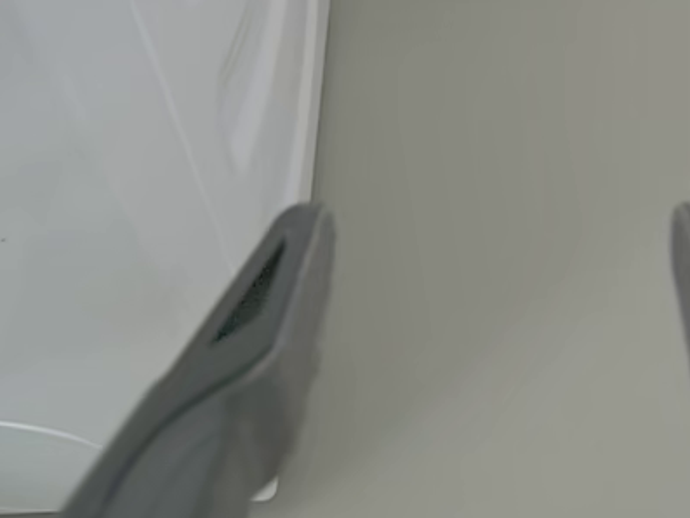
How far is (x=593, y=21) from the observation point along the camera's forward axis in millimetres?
720

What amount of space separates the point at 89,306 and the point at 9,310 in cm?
2.7

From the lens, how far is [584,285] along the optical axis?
559 mm

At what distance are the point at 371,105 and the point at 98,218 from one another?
1.442ft

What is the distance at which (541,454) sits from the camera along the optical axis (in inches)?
19.52

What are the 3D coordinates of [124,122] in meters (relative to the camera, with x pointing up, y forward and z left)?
(0.042, 0.273, 0.067)

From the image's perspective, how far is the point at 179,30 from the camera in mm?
332

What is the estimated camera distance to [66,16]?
9.22 inches

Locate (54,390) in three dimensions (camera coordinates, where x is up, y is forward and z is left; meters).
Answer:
(-0.051, 0.371, 0.114)

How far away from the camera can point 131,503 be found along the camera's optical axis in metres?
0.07

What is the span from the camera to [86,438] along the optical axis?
40.7 centimetres

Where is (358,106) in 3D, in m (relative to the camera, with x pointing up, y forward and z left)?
(0.124, 0.693, -0.011)

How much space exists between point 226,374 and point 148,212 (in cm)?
21.1

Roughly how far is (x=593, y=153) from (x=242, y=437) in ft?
1.92

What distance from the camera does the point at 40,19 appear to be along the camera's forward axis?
0.724 ft

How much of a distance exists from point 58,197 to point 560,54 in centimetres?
52.4

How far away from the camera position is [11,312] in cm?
32.3
